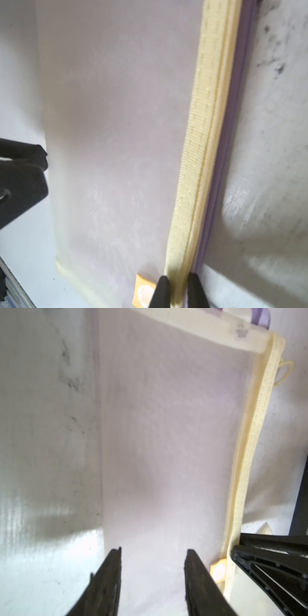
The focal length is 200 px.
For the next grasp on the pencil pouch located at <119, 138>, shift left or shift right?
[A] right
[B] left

B

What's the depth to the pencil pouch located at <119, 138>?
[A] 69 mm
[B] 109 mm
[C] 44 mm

B

